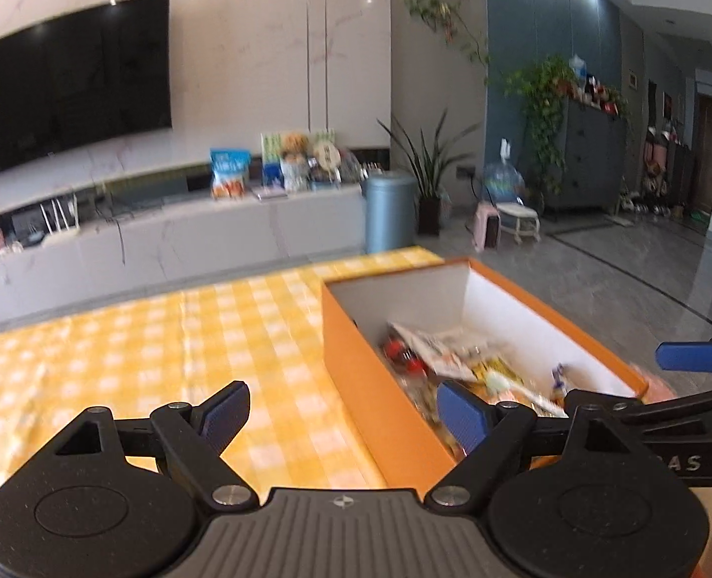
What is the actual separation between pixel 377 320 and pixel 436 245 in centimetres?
165.6

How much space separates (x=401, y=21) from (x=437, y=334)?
2.02 meters

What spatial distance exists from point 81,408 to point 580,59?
364.3cm

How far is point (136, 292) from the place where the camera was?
1429mm

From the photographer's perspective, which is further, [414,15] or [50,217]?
[414,15]

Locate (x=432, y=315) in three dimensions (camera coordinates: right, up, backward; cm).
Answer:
(9.0, -3.1, -43.0)

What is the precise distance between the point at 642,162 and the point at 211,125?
4.51 m

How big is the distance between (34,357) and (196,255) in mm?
1145

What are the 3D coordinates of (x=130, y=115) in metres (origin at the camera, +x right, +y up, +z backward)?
(-0.958, 0.756, -1.259)

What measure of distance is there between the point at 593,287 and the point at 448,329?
1587 mm

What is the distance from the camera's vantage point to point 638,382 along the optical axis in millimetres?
255

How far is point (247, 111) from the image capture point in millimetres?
1586

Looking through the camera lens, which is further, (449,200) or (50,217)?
(449,200)

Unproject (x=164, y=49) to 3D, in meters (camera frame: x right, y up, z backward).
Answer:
(-0.804, 1.033, -1.194)

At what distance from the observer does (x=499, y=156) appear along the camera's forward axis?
2345 mm

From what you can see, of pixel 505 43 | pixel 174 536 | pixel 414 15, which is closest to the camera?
pixel 174 536

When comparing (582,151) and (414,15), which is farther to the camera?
(582,151)

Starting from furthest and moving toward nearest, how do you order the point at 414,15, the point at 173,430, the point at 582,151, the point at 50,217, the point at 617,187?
1. the point at 617,187
2. the point at 582,151
3. the point at 414,15
4. the point at 50,217
5. the point at 173,430

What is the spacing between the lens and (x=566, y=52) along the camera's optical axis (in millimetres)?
2235

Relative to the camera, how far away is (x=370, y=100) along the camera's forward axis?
1831 mm

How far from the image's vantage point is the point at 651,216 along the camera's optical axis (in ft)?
10.49

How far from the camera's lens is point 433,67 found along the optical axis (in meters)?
1.90

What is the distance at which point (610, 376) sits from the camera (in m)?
0.28
